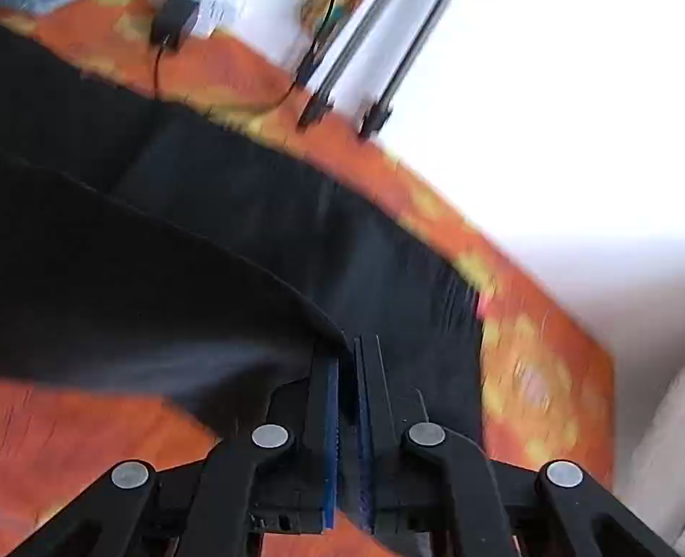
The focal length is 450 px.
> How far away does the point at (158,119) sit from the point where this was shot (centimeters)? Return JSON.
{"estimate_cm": 36.4}
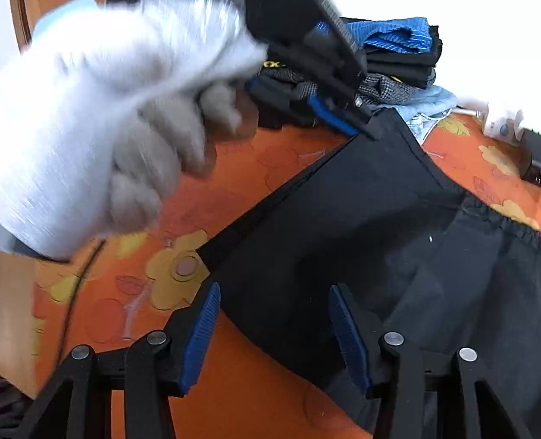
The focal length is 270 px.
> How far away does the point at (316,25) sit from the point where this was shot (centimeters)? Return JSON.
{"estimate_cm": 8.8}
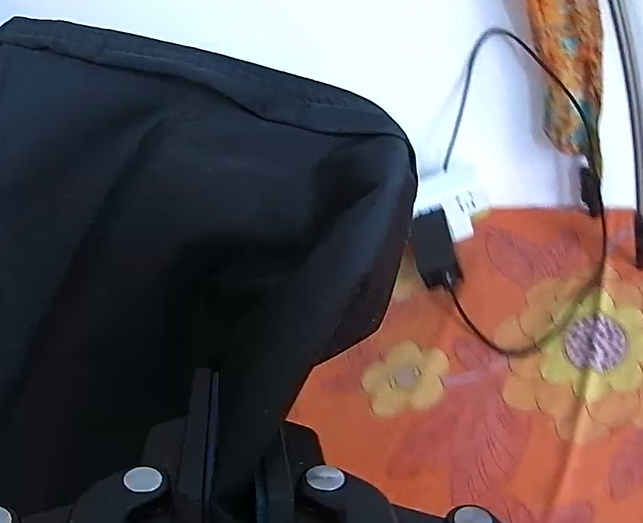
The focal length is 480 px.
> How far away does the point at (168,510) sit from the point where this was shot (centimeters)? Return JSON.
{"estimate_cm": 6.9}
